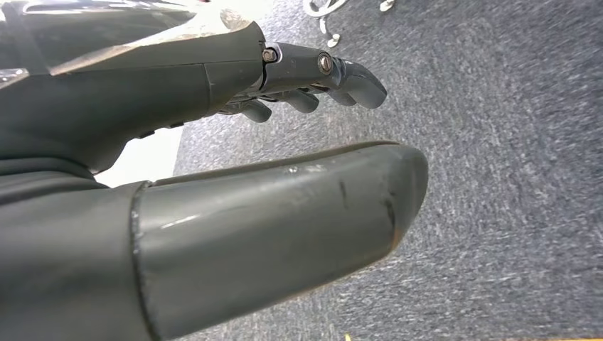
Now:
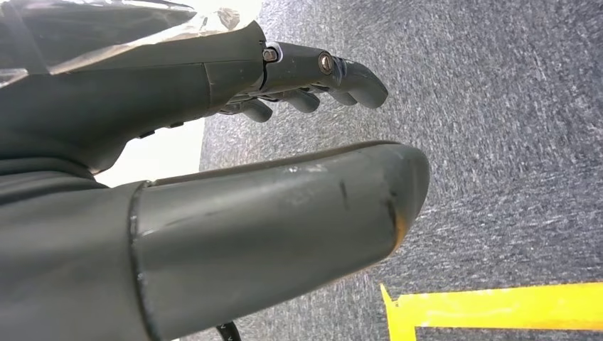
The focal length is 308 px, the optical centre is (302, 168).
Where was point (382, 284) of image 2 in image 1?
[347, 335]
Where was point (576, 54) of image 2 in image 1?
[523, 126]
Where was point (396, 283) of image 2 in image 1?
[361, 334]
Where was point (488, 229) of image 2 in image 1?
[450, 282]
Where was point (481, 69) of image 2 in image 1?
[444, 130]
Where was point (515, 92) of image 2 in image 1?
[474, 154]
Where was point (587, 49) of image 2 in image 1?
[532, 122]
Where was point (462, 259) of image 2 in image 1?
[426, 312]
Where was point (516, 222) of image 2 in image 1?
[476, 277]
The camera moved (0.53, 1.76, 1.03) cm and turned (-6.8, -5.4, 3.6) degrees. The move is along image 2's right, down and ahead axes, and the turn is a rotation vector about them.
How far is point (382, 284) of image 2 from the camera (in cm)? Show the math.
Same point in image 1: (347, 335)
Lens distortion: small
With the camera's turn undone = (347, 335) rotated by (6.8, 5.4, -3.6) degrees = (383, 289)
Parallax in y = 289 - 284 = 5 px, too small to triangulate
Depth: about 66.4 cm
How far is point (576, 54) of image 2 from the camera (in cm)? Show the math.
Same point in image 1: (523, 126)
Lens distortion: small
With the camera's turn undone = (523, 126) rotated by (6.8, 5.4, -3.6) degrees = (573, 67)
Parallax in y = 67 - 54 = 13 px
Pixels from centre = 67 - 168 = -101 px
Depth = (focal length * move down - pixels from centre * move ahead) / parallax = (308 * 1.76 - (-101) * 1.03) / 13 = (542.08 - (-104.03)) / 13 = 646.11 / 13 = 49.7 cm
